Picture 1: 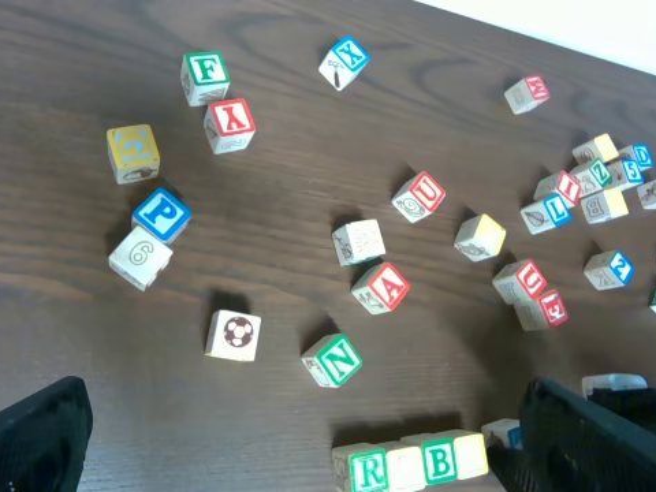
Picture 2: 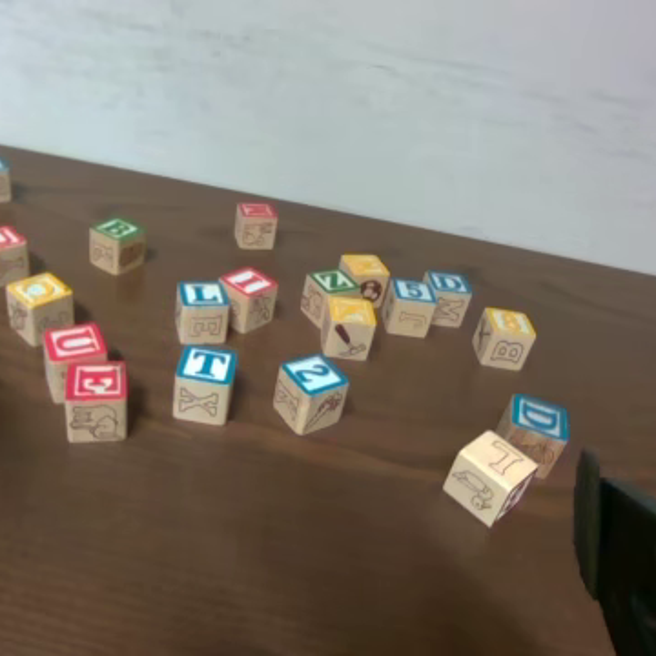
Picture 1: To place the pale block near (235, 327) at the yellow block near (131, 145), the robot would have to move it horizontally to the left in the image.
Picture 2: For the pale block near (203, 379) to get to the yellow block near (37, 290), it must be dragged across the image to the left.
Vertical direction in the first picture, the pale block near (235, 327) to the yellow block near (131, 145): up.
